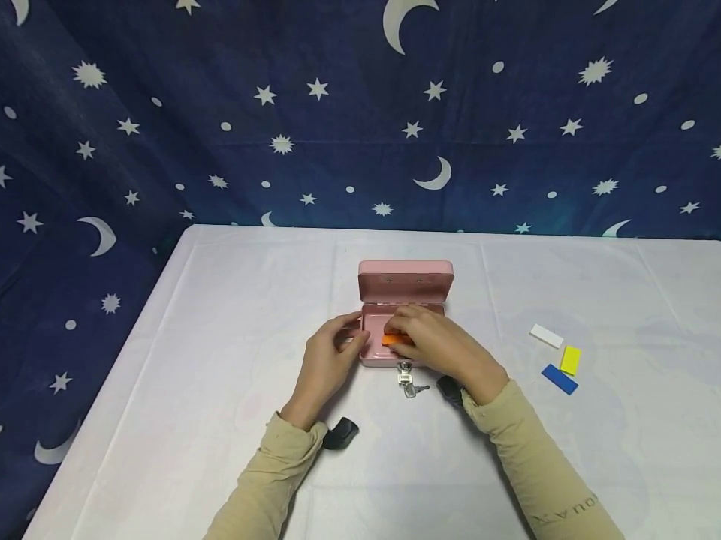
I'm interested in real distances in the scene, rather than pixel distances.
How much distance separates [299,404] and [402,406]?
0.146 meters

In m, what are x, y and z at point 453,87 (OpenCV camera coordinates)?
(0.120, -0.261, 0.449)

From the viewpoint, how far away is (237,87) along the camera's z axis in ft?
1.498

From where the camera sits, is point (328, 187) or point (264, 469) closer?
point (264, 469)

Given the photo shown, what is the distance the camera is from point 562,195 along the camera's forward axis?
57.6cm

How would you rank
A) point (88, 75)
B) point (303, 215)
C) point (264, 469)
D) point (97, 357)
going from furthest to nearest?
1. point (303, 215)
2. point (97, 357)
3. point (88, 75)
4. point (264, 469)

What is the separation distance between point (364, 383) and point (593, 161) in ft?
1.642

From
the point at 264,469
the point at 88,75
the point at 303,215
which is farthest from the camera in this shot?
the point at 303,215

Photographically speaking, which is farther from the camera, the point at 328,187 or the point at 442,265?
the point at 328,187

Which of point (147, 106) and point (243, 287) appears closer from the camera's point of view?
point (147, 106)

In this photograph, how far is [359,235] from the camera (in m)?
0.661

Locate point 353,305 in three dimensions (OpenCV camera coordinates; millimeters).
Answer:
(-11, 63, 564)

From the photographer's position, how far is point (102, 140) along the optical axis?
1.666 feet

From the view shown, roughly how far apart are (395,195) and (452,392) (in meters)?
0.356

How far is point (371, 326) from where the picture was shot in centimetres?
53.7

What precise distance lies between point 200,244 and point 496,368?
21.73 inches

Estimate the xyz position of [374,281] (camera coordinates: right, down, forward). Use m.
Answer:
(0.021, 0.019, 0.530)

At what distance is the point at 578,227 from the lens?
24.57 inches

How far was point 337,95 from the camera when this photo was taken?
459 mm

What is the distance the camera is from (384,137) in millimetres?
507

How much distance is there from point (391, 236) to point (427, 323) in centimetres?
27.0

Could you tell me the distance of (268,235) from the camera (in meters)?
0.669

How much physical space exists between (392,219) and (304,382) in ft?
1.168
